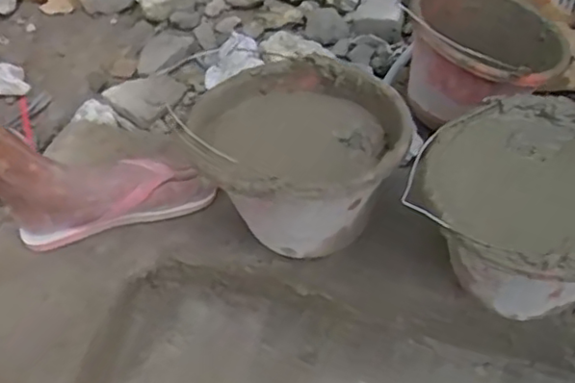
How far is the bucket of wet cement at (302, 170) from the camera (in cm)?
75.6
